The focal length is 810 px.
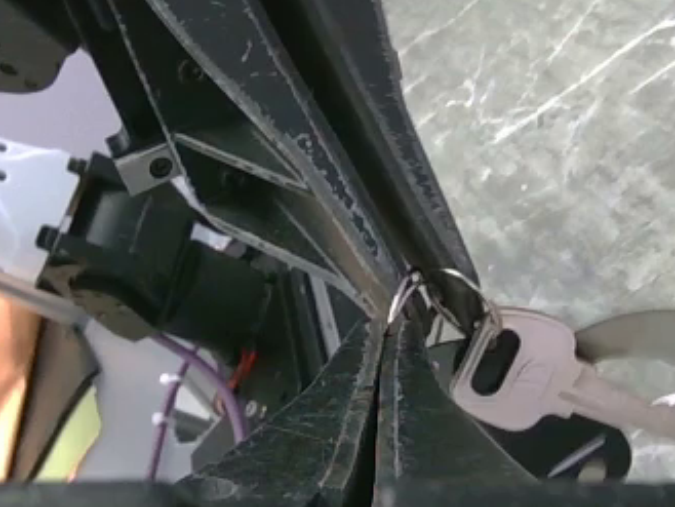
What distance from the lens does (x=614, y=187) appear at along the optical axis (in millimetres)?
351

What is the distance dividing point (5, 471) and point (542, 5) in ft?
2.12

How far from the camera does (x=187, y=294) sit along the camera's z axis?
496 mm

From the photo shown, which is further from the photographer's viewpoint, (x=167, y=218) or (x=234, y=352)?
(x=234, y=352)

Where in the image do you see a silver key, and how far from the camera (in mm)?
[532, 374], 158 mm

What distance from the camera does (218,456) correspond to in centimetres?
51.3

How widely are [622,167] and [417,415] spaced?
11.32 inches

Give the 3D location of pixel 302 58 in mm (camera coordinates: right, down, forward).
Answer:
(-7, -39, 161)

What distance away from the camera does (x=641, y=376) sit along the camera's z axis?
0.964 ft

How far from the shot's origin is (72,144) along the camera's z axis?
0.77 m

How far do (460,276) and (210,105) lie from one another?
0.07m

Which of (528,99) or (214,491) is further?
(528,99)

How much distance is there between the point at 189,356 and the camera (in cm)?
51.1

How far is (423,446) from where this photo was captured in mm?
87

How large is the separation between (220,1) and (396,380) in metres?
0.09

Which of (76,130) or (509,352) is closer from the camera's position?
(509,352)

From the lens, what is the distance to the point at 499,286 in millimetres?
384

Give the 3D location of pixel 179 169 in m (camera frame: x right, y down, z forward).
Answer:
(-0.040, -0.021, 0.209)
